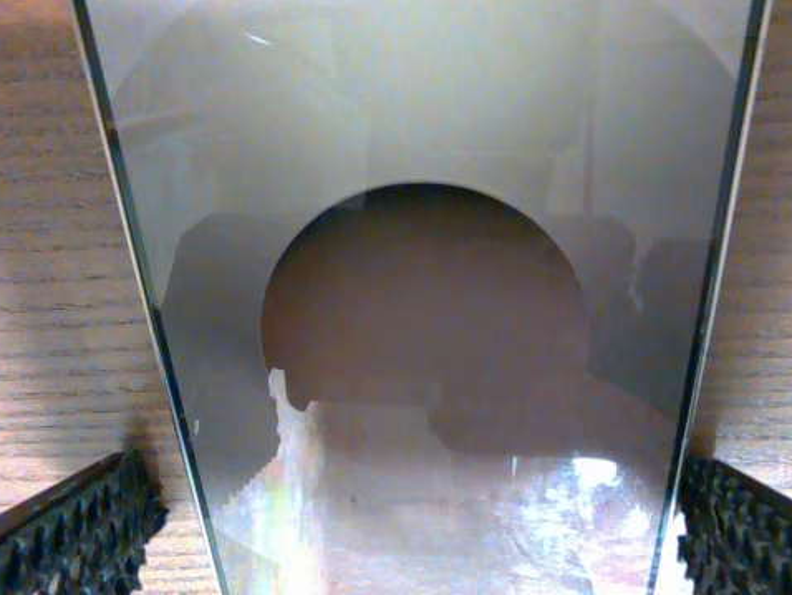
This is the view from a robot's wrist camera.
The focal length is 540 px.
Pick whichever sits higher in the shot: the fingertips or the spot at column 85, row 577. The fingertips
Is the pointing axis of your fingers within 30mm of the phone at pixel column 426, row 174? Nope
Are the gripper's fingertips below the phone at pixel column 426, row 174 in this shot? Yep
